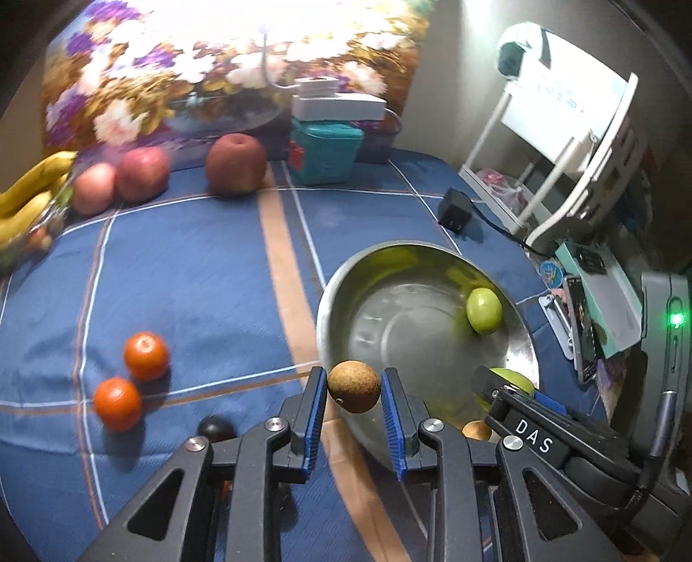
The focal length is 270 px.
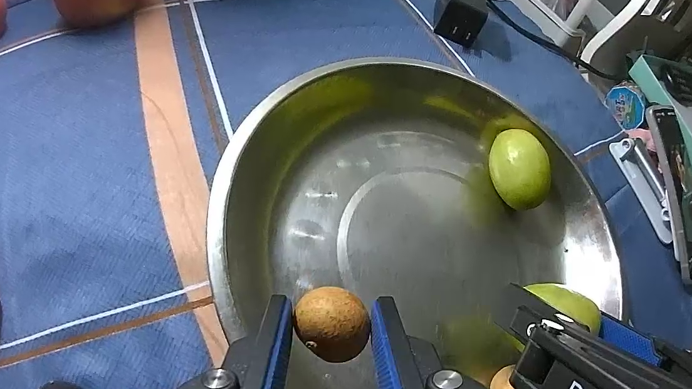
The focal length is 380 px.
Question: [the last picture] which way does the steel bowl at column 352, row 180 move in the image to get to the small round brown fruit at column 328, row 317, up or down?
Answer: down

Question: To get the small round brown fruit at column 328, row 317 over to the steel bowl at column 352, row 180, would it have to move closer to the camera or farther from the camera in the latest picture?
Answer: farther

